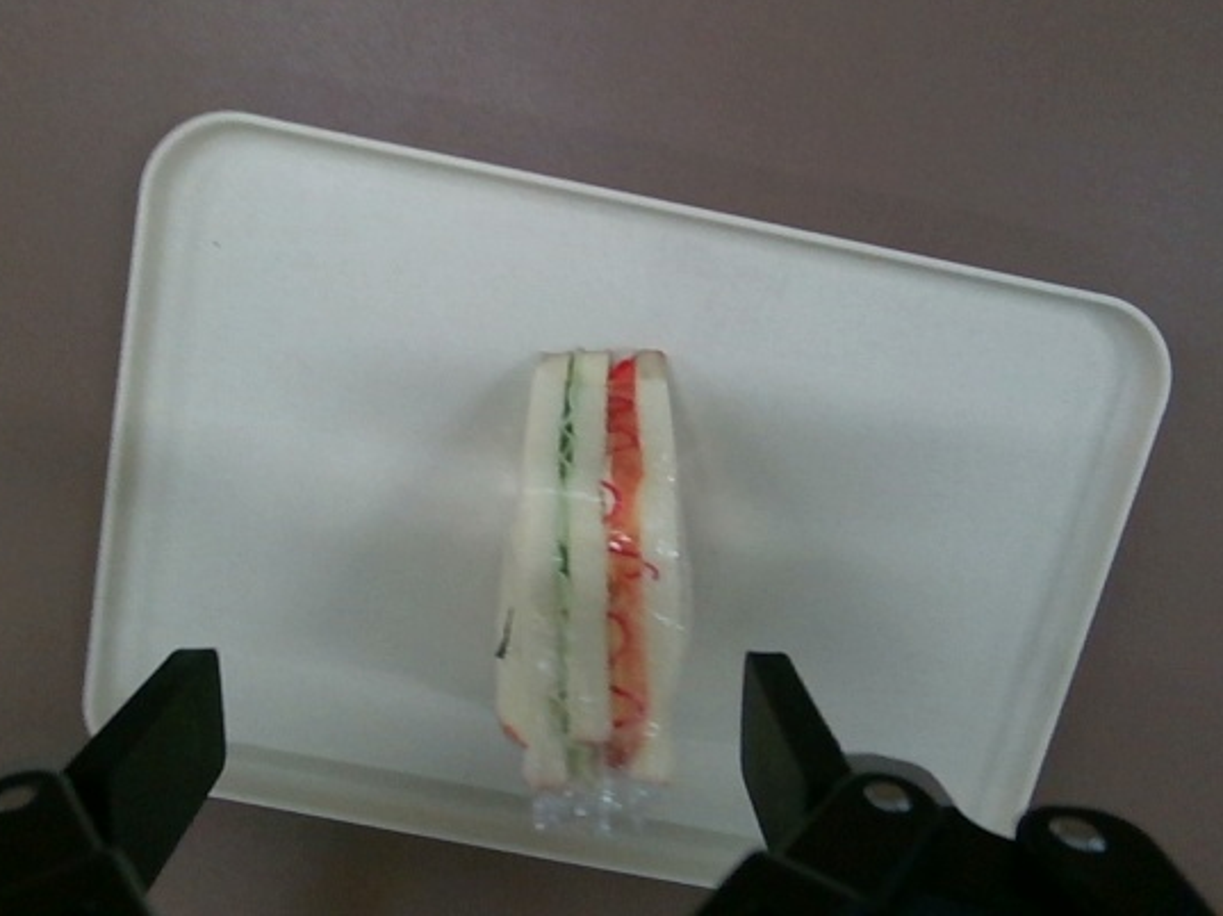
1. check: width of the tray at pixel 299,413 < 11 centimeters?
No.
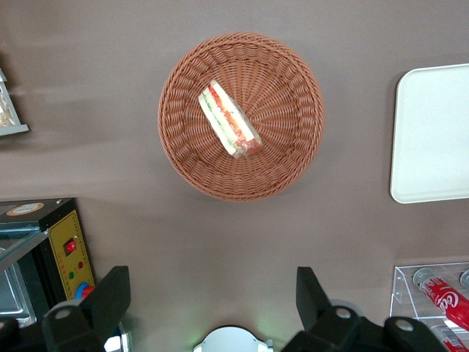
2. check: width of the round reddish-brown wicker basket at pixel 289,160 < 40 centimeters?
Yes.
